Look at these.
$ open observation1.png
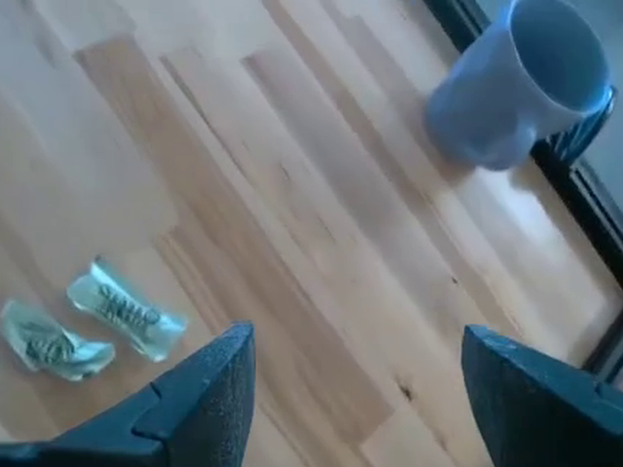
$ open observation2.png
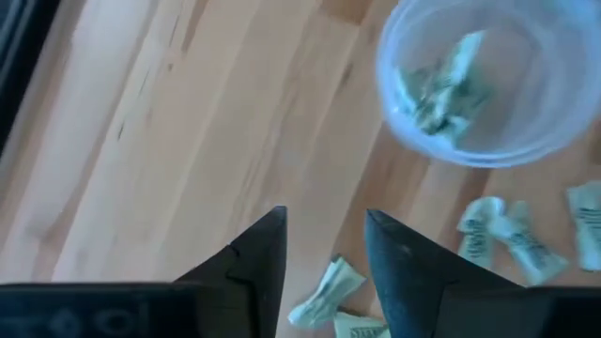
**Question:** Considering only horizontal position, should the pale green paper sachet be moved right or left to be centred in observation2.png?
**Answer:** Left.

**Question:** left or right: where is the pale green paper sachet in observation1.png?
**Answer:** Left.

